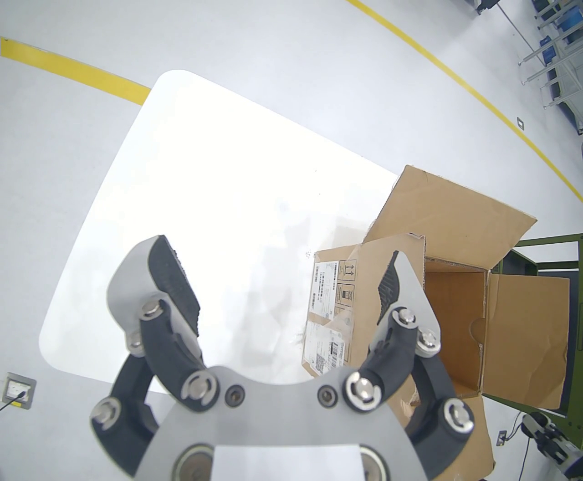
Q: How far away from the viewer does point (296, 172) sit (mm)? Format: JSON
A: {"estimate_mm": 482}
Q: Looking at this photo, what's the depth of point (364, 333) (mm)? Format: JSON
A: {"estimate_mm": 271}
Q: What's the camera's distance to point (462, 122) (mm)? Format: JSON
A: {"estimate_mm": 1731}
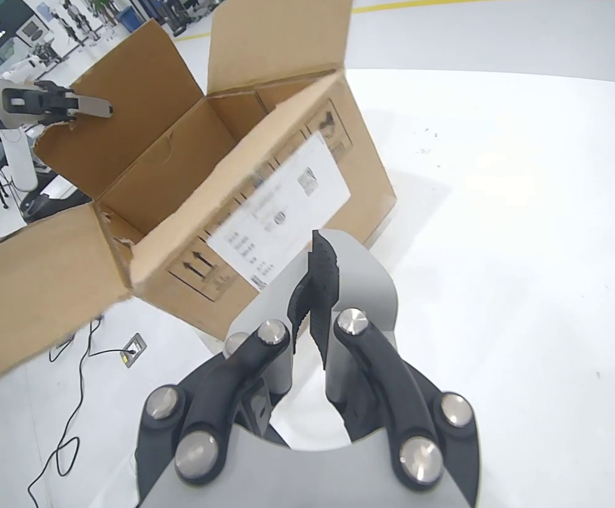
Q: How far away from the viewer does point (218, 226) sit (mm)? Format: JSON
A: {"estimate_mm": 218}
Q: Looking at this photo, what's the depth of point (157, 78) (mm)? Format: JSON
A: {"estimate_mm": 380}
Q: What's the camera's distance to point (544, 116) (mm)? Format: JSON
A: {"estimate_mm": 361}
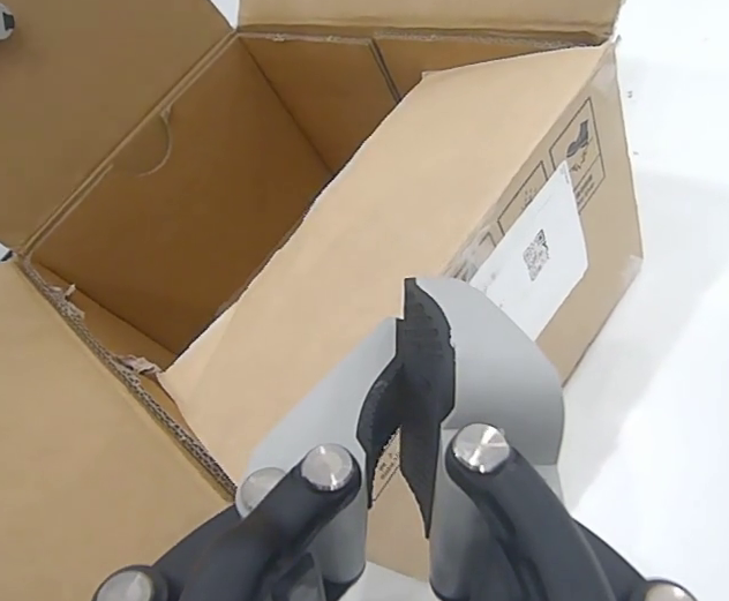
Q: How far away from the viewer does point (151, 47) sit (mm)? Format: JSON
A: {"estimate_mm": 406}
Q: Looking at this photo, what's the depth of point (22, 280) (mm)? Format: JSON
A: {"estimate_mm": 343}
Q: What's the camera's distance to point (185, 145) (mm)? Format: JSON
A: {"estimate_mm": 432}
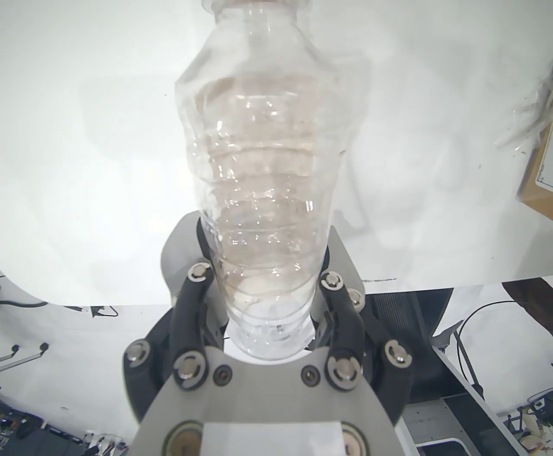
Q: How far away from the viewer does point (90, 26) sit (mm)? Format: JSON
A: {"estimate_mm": 83}
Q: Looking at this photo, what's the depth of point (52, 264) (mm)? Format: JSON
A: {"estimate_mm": 171}
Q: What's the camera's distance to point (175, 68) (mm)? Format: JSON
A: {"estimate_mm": 94}
